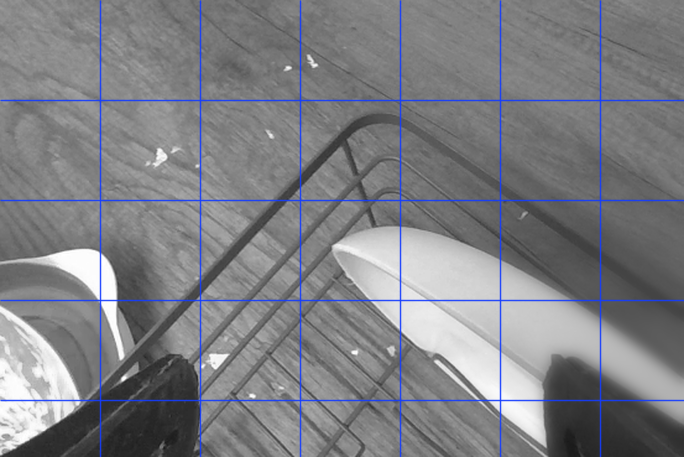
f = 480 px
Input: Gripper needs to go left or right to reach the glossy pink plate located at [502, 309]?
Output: Pretty sure it's right.
